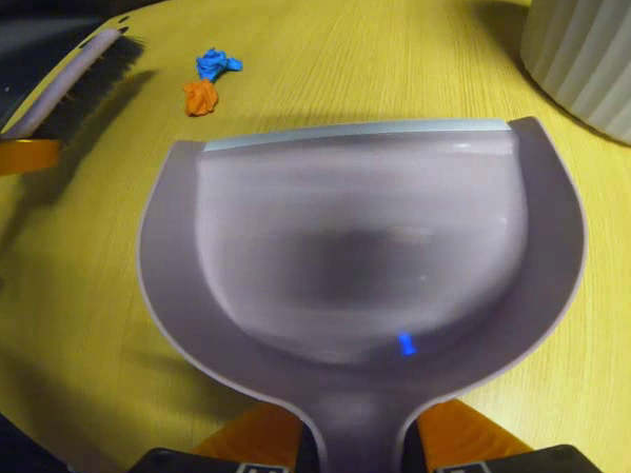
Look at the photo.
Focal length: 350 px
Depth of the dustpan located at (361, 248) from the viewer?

6.6 inches

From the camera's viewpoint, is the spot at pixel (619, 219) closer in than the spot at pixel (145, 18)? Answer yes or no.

yes

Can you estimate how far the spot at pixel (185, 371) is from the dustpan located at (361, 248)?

5.2 inches

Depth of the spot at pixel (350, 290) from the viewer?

6.4 inches

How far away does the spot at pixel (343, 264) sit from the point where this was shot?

6.6 inches

